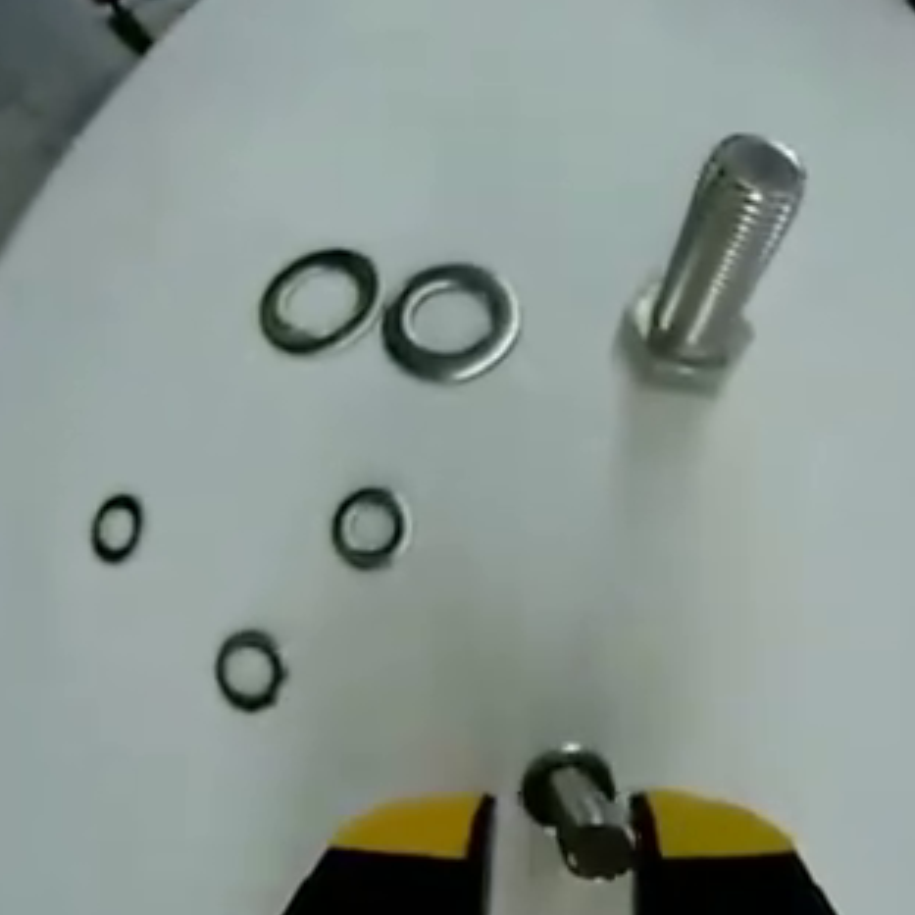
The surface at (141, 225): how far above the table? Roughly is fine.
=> Approx. 0 centimetres.
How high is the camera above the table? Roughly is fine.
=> Approx. 14 centimetres.
